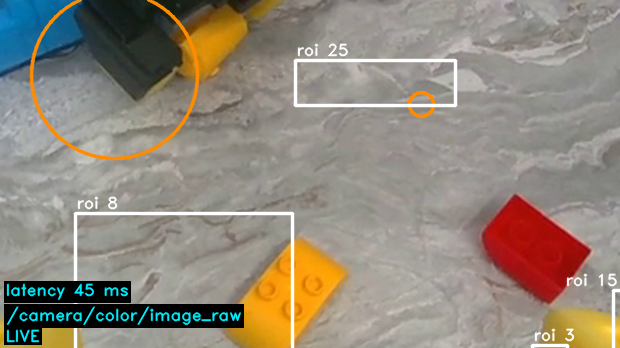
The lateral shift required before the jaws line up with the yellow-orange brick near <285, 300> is 0.4 inches left.
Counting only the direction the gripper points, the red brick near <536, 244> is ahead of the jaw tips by 8.4 inches.
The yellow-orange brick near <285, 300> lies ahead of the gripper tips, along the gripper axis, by 7.1 inches.
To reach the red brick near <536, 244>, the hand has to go right.
